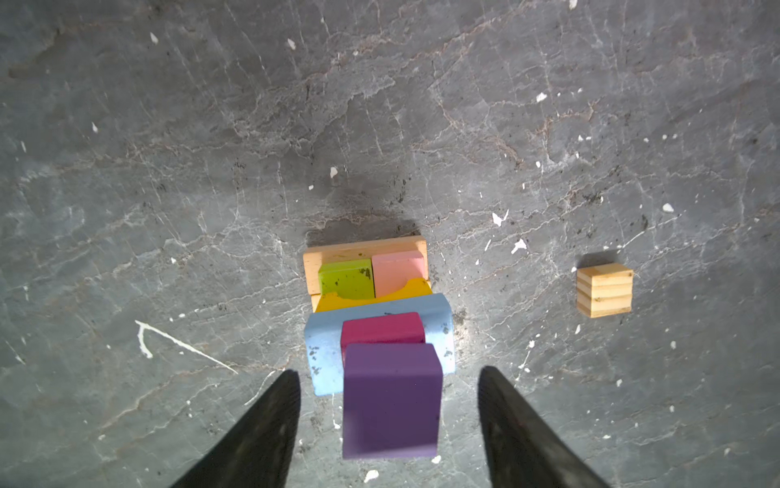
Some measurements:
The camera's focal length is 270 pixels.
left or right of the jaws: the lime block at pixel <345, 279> Left
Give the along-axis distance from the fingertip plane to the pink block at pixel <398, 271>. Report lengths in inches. 2.6in
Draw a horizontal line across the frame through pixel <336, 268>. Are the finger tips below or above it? Below
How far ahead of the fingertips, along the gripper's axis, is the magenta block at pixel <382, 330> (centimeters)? 1.2cm
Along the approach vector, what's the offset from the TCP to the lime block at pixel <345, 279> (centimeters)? 6.2cm
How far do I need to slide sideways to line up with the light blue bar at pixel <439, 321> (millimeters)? 21mm to the right
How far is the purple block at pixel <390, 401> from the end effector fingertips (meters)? 0.013m
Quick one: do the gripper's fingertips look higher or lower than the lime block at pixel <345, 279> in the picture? Lower
